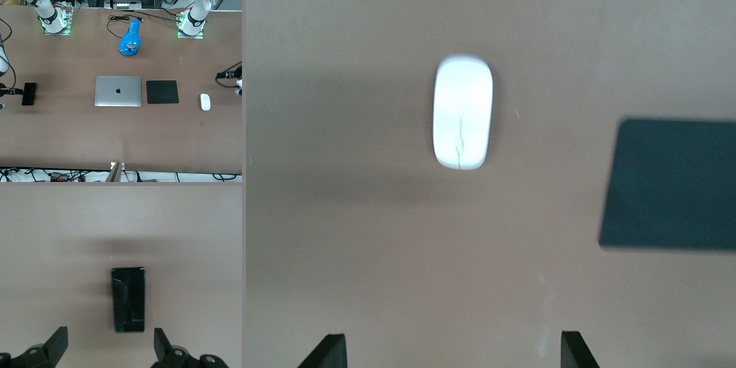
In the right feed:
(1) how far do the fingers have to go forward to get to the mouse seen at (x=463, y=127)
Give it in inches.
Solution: 8.9
